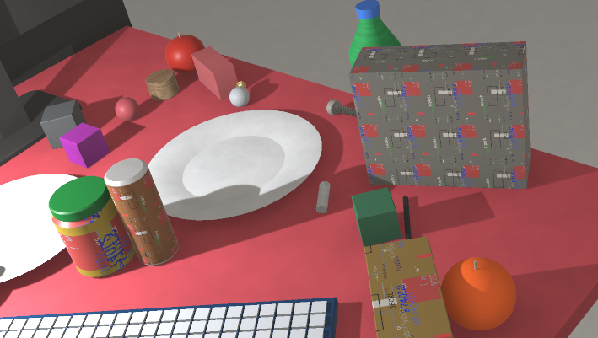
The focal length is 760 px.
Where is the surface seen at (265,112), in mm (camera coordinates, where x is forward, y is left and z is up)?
(1173, 52, 88)

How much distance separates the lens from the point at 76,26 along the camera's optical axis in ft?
5.031

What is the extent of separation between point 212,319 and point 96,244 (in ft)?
0.619

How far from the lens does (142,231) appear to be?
3.000 ft

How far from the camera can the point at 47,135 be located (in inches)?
48.37

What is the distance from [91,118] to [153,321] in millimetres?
561

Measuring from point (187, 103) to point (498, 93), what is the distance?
1.946 feet

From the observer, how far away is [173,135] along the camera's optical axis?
1202 millimetres

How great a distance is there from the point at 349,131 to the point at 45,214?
1.490ft

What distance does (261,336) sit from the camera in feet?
2.607

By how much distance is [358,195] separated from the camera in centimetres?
90.6

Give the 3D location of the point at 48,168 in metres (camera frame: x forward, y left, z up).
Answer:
(1.199, 0.397, 0.001)

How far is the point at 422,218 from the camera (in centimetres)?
91.9

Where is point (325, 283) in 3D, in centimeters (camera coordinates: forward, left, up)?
(86.3, -3.0, -13.1)

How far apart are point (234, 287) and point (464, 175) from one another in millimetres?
315

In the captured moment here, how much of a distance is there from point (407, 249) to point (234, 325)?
0.674 feet

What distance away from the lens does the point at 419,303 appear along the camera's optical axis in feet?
2.325

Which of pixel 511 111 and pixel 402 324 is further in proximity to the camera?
pixel 511 111

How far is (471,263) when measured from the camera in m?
0.748
